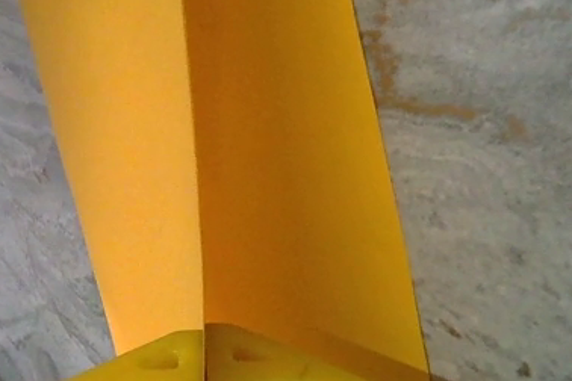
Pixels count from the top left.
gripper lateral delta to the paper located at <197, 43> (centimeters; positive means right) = -0.1
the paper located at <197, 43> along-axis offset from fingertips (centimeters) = 2.0
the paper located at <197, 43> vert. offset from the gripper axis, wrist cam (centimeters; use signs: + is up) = 4.5
